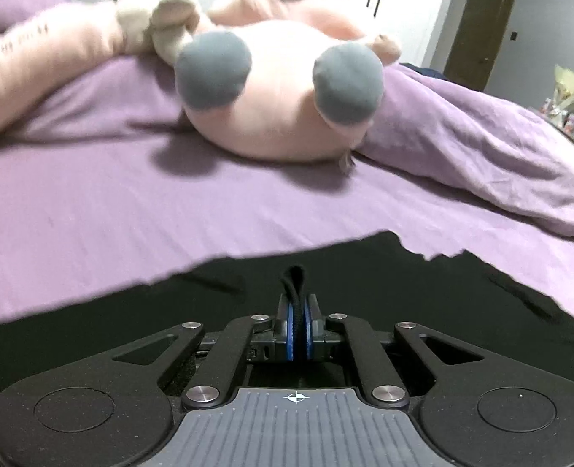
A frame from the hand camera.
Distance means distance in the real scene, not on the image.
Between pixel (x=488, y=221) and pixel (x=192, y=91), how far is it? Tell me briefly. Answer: Estimated: 475 mm.
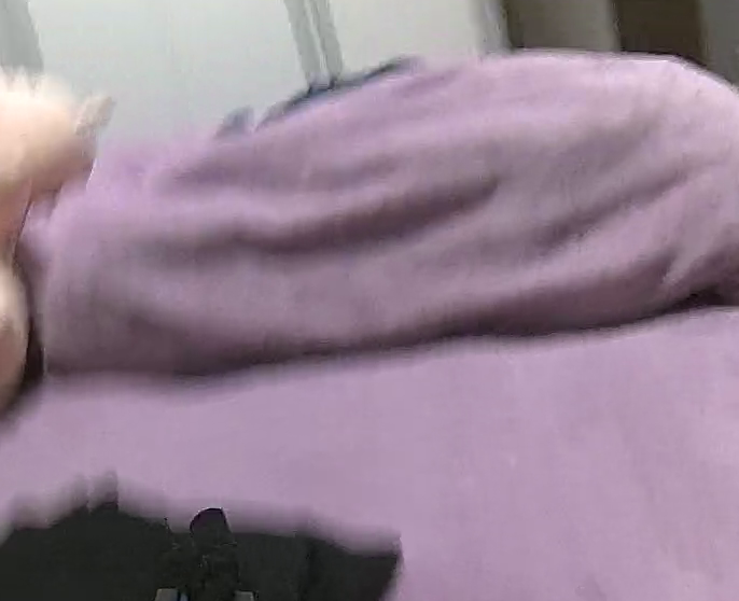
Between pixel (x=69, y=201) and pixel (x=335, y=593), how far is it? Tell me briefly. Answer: Estimated: 515 mm.
